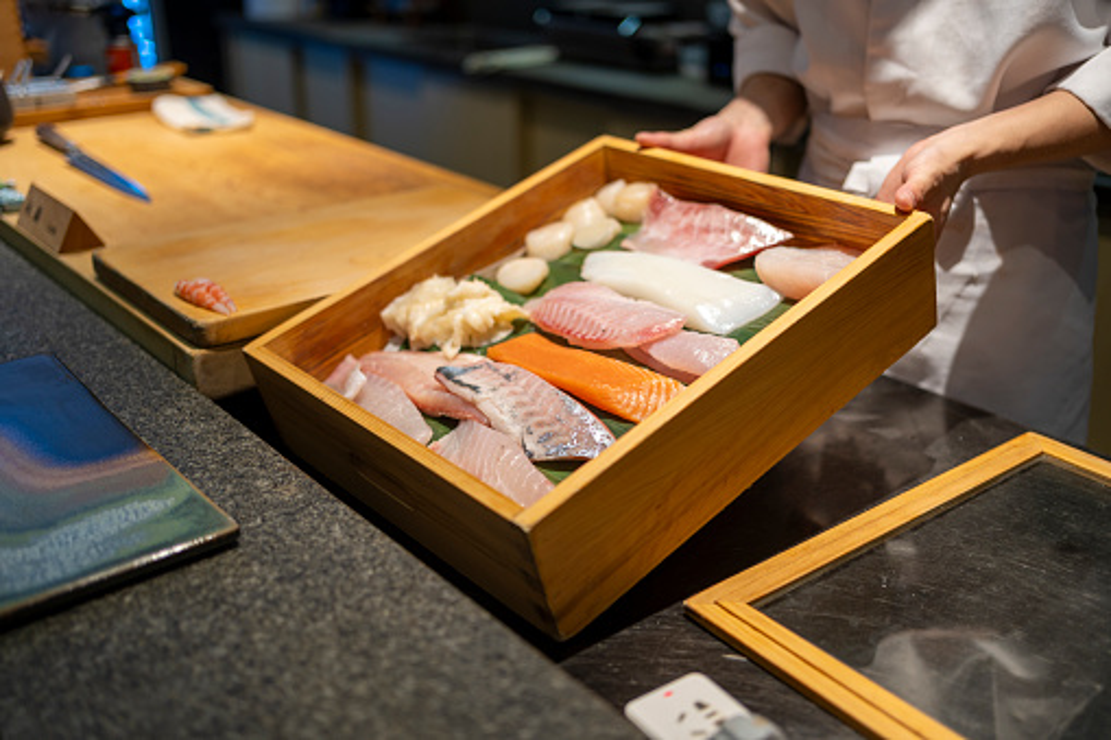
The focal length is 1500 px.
<question>Can you tell whether the sashimi slice at [682, 289] is broader than 0.052 meters?
(1) Yes
(2) No</question>
<answer>(1) Yes</answer>
<question>What's farther from the viewpoint: the wooden sushi box at [653, 452] or the kitchen knife at [90, 162]?
(1) the wooden sushi box
(2) the kitchen knife</question>
<answer>(2) the kitchen knife</answer>
<question>In this picture, how far from the camera is the sashimi slice at [682, 289]?
(1) 2.2 meters
(2) 3.9 meters
(3) 0.7 meters
(4) 1.3 meters</question>
<answer>(4) 1.3 meters</answer>
<question>Which is greater in size, the wooden sushi box at [653, 452] or the pink fish slice at [701, 232]?
(1) the pink fish slice
(2) the wooden sushi box</question>
<answer>(2) the wooden sushi box</answer>
<question>Edge to edge, how wide is the wooden sushi box at [653, 452]?
(1) 0.3 meters
(2) 0.2 meters</question>
<answer>(1) 0.3 meters</answer>
<question>Please tell me the depth of the pink fish slice at [701, 232] as seen from the camera.
(1) 1.4 meters
(2) 0.8 meters</question>
<answer>(1) 1.4 meters</answer>
